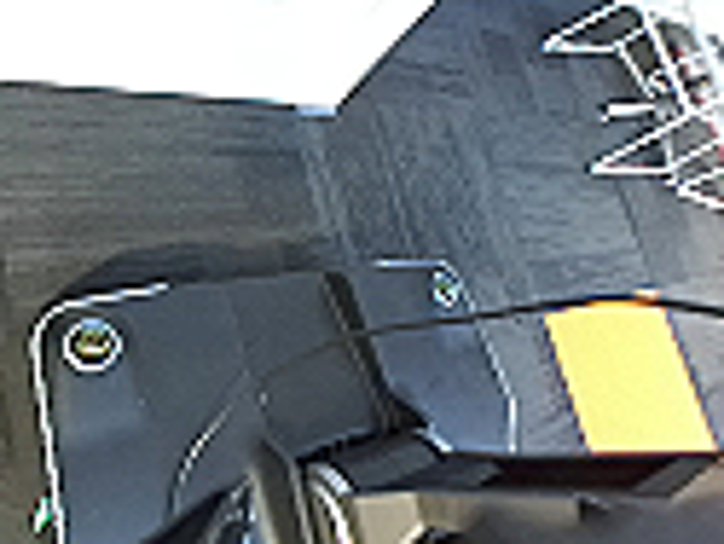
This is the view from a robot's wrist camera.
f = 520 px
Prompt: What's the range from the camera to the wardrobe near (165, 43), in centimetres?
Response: 86.2

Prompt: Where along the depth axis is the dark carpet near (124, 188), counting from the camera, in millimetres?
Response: 878

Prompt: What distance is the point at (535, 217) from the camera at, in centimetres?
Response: 156.7

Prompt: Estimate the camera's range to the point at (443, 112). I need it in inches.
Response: 58.0

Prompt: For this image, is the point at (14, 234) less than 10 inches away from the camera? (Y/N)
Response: N

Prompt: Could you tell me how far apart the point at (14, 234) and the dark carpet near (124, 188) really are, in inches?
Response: 7.7

